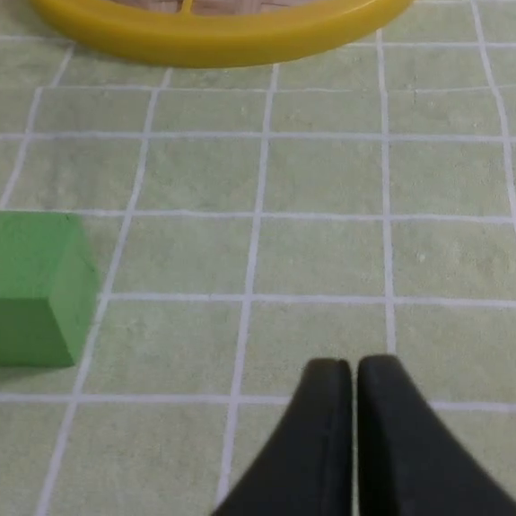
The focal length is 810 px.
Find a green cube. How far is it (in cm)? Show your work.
Location: (15, 290)
Endpoints: (14, 365), (17, 212)
Size in the image = √((17 - 14)² + (365 - 212)²) = 153 px
Physical size ≈ 4.7 cm
Depth = focal length × physical size / size in the image = 810 × 4.7 / 153 = 24.9 cm
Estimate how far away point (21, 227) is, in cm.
25.0
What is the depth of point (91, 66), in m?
0.373
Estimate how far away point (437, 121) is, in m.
0.342
